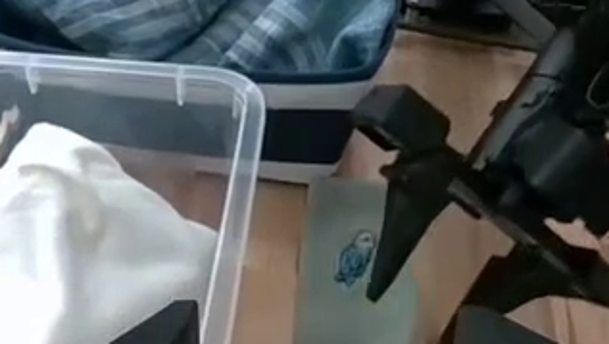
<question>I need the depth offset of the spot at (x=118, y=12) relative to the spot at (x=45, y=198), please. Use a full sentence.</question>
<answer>The depth of the spot at (x=118, y=12) exceeds that of the spot at (x=45, y=198) by 15.9 cm.</answer>
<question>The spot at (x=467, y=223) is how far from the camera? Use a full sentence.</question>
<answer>The spot at (x=467, y=223) lies at roughly 48.3 cm from the camera.</answer>
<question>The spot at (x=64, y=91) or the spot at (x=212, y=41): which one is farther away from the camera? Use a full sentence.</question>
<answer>Checking the spot at (x=64, y=91) against the spot at (x=212, y=41), the farther from the camera turns out to be the spot at (x=212, y=41).</answer>
